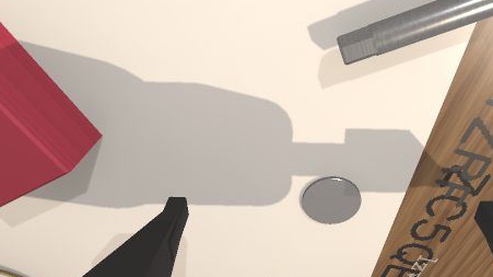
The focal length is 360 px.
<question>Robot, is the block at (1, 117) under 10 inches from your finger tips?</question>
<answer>yes</answer>
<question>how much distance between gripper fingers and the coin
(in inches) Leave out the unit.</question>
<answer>0.5</answer>
